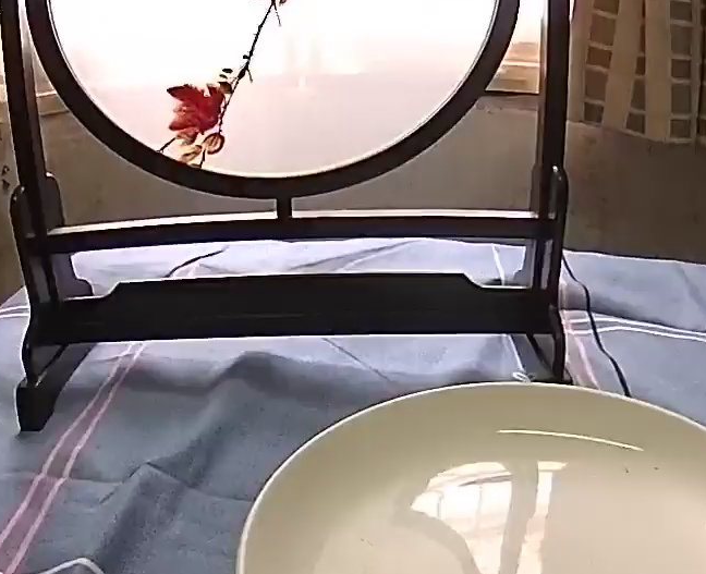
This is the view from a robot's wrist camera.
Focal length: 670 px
Kindly provide the distance between the point at (672, 240) and the point at (77, 147). I need it in cm.
107.5 centimetres.
Need the closer of the point at (119, 188) and the point at (396, 556) to the camera.
The point at (396, 556).
I want to know how far the point at (672, 240) is from the camera. I need it in cm.
110.4 centimetres.
Estimate depth: the point at (90, 106). I need it in cm.
38.3 centimetres.
